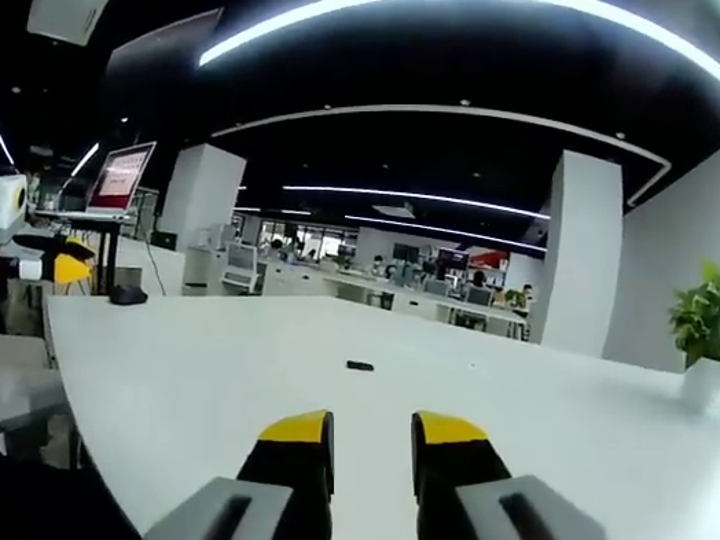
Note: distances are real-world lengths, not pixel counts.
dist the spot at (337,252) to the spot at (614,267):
4.3 meters.
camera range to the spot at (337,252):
5.2 meters.
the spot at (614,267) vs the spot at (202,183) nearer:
The spot at (614,267).
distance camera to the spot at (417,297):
2.6 meters.
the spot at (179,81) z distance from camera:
2.7 meters.
